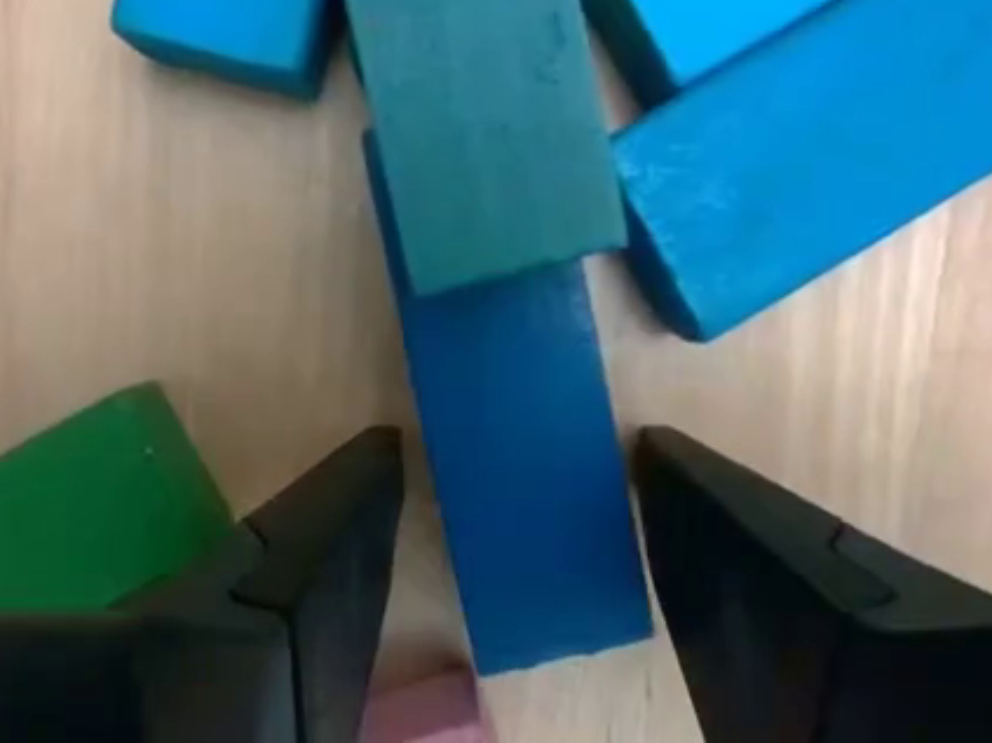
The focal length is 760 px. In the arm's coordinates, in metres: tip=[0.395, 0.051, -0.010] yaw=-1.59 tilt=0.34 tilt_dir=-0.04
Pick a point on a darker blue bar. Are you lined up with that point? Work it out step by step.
Darker blue bar: pixel (528, 462)
Spot straight below the gripper: (519, 453)
Error right in the image ≈ -0.001 m
Error up in the image ≈ 0.003 m
Image right, in the arm's axes = (cos(yaw), sin(yaw)) = (cos(-1.59), sin(-1.59)) = (-0.019, -1.000)
Image up, in the arm's axes = (-sin(yaw), cos(yaw)) = (1.000, -0.019)
Move = error right · image right + error up · image up = -0.001 · (-0.019, -1.000) + 0.003 · (1.000, -0.019) = (0.003, 0.001) m
New position = tip + move = (0.395, 0.051) + (0.003, 0.001) = (0.398, 0.052) m
Length of the move = √(0.003² + 0.001²) = 0.003 m
Lined up (within 0.02 m)? 0.003 < 0.02, so yes
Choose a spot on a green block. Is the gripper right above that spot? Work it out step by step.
Green block: pixel (19, 521)
Spot straight below the gripper: (519, 453)
Error right in the image ≈ -0.060 m
Error up in the image ≈ -0.005 m
Image right, in the arm's axes = (cos(yaw), sin(yaw)) = (cos(-1.59), sin(-1.59)) = (-0.019, -1.000)
Image up, in the arm's axes = (-sin(yaw), cos(yaw)) = (1.000, -0.019)
Move = error right · image right + error up · image up = -0.060 · (-0.019, -1.000) + (-0.005) · (1.000, -0.019) = (-0.004, 0.060) m
New position = tip + move = (0.395, 0.051) + (-0.004, 0.060) = (0.391, 0.111) m
Length of the move = √((-0.004)² + 0.060²) = 0.060 m
Lined up (within 0.02 m)? 0.060 ≥ 0.02, so no
